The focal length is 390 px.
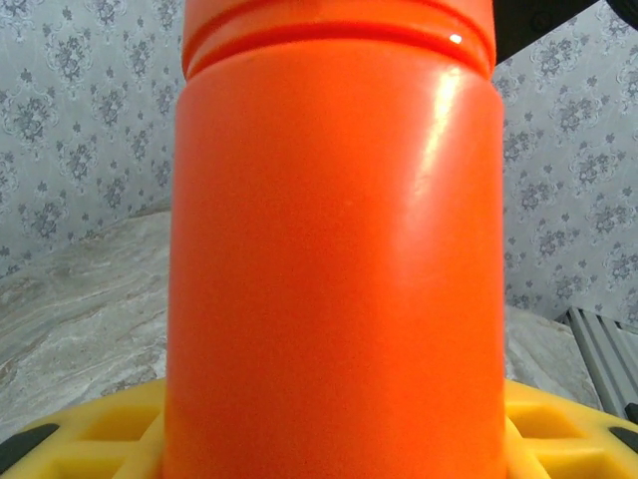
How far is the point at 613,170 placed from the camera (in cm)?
57.1

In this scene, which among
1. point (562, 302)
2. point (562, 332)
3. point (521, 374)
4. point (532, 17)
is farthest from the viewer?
point (562, 302)

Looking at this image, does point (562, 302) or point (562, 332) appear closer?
point (562, 332)

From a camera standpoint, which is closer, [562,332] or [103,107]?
[103,107]

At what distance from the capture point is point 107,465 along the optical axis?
55mm

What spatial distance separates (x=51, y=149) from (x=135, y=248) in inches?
6.25

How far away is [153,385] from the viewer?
0.075 metres

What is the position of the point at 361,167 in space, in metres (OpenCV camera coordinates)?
(0.004, -0.009, 0.046)

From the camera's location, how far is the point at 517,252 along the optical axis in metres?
0.663

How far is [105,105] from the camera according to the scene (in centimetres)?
53.1

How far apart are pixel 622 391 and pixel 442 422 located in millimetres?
613

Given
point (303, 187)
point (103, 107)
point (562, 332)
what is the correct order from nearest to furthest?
point (303, 187) → point (103, 107) → point (562, 332)

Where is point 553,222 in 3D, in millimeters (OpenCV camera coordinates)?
(370, -29, 625)

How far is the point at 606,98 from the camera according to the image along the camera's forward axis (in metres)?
0.540

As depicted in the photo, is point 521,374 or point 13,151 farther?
point 521,374

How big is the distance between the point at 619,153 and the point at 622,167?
0.022m

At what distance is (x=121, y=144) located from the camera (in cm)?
58.1

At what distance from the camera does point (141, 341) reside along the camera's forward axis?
407 mm

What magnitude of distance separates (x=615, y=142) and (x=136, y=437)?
689mm

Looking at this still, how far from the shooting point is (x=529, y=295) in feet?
2.246

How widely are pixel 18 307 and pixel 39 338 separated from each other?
0.057 m

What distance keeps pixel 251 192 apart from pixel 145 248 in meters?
0.558

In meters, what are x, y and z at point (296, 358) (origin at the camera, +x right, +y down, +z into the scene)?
(-0.003, 0.014, 0.047)
